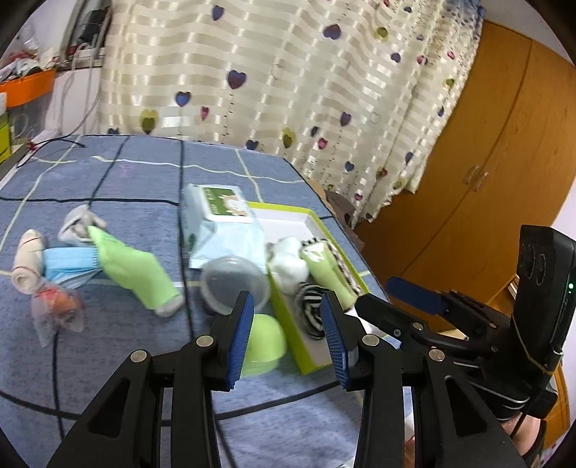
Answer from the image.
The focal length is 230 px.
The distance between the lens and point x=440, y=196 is thirty-four inches.
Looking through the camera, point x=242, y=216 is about eleven inches away.
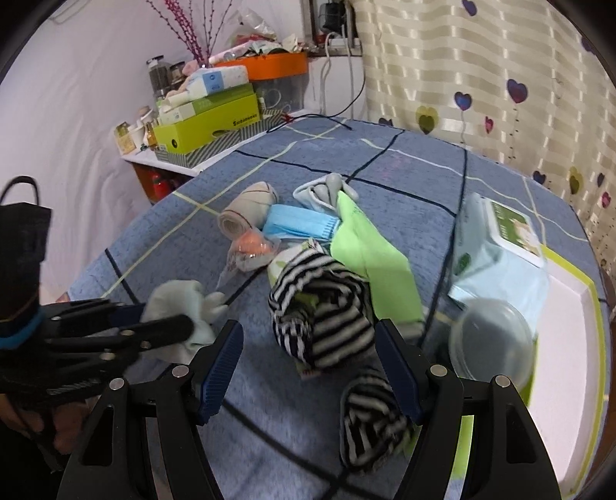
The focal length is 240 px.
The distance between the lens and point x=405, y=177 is thirteen inches.
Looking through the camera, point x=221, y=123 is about twenty inches away.
